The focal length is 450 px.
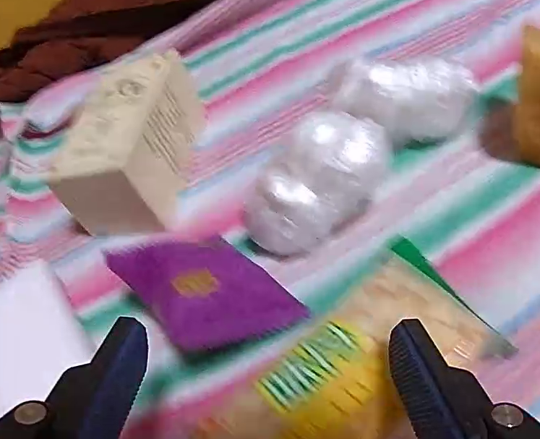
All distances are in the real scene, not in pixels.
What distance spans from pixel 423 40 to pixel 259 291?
7.79 inches

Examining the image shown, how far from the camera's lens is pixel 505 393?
0.13 metres

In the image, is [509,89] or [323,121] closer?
[323,121]

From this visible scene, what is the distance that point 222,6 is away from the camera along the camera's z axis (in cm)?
33.0

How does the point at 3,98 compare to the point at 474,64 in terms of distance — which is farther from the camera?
the point at 3,98

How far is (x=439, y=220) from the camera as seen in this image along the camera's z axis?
0.583 feet

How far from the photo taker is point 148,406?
0.538 ft

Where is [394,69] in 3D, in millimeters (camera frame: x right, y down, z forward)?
(58, -69, 194)

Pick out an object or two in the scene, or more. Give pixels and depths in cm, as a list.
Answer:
- yellow snack packet (327, 431): 12.0 cm

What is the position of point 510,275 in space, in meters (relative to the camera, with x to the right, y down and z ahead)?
(0.091, 0.022, 0.151)

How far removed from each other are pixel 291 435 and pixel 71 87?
31.3cm

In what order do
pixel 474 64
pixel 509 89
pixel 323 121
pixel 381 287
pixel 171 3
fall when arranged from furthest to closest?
pixel 171 3
pixel 474 64
pixel 509 89
pixel 323 121
pixel 381 287

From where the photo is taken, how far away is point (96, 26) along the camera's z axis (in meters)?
0.44

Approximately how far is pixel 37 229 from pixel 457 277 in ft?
0.79

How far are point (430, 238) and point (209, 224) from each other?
4.15 inches

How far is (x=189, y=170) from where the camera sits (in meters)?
0.25

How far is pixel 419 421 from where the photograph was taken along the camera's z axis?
0.09 m

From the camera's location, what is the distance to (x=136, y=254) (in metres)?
0.20
